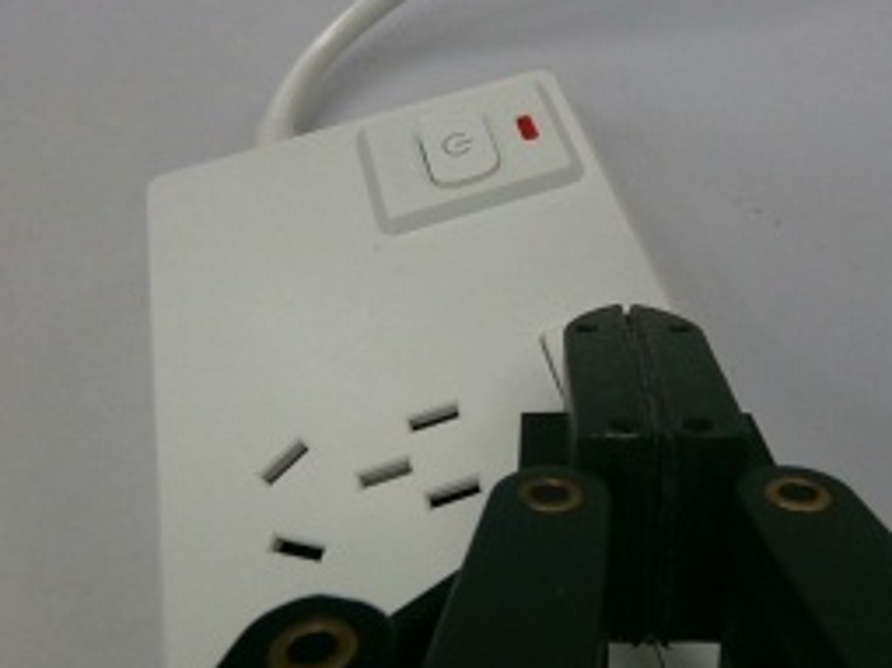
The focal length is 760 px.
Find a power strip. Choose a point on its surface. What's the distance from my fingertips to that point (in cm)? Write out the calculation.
Where the fingertips would meet: pixel (618, 365), depth ≈ 11.2 cm
Power strip: pixel (383, 250), depth ≈ 13.3 cm
Forward = object depth - fingertip depth = 13.3 - 11.2 = 2.1 cm
Right of the fingertips ≈ -3.9 cm
Down from the fingertips ≈ -1.9 cm
Total distance = √(forward² + right² + down²) = √(2.1² + (-3.9)² + (-1.9)²) = 4.8 cm
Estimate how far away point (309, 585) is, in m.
0.104
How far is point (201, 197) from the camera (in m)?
0.144
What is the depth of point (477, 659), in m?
0.052
